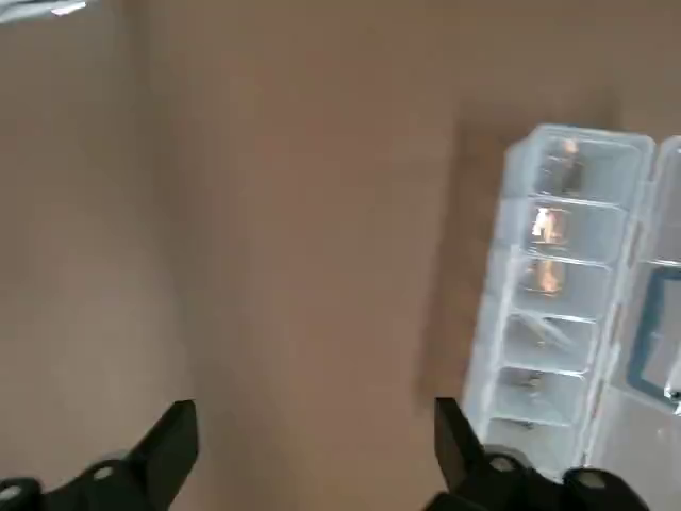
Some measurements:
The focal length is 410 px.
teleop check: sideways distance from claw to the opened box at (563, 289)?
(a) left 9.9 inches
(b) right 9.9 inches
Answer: (b)
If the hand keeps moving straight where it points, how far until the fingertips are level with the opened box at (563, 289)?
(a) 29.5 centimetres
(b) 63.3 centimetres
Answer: (a)
